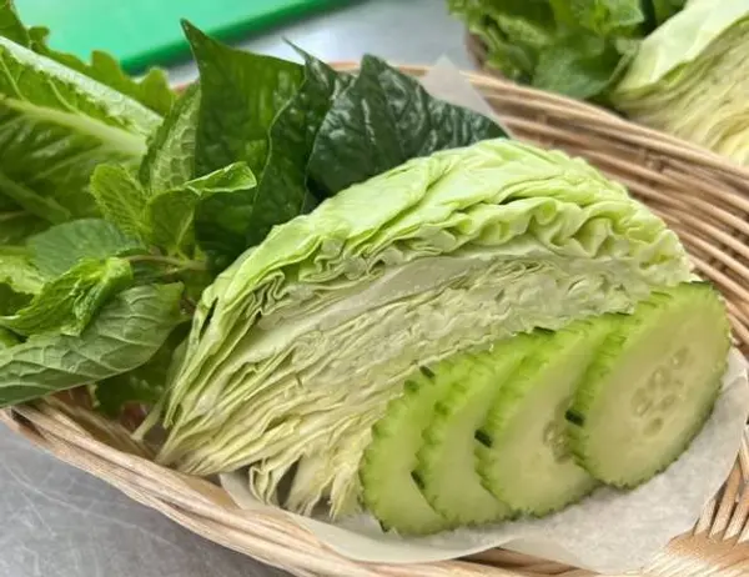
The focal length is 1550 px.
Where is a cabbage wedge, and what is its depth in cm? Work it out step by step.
Location: (395, 307)
Opposite edges: (159, 457), (623, 187)
Span in pixels = √((623 − 159)² + (457 − 187)²) = 537 px
True span ≈ 13.0 cm
Depth = focal length × true span / span in pixels = 1550 × 13.0 / 537 = 37.5 cm
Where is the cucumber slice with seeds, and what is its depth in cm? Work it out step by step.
Location: (652, 385)
Opposite edges: (597, 477), (709, 287)
Span in pixels = √((709 − 597)² + (477 − 287)²) = 221 px
True span ≈ 5.5 cm
Depth = focal length × true span / span in pixels = 1550 × 5.5 / 221 = 38.6 cm
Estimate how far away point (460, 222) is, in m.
0.367
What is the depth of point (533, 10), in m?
0.547
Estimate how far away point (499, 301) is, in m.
0.384
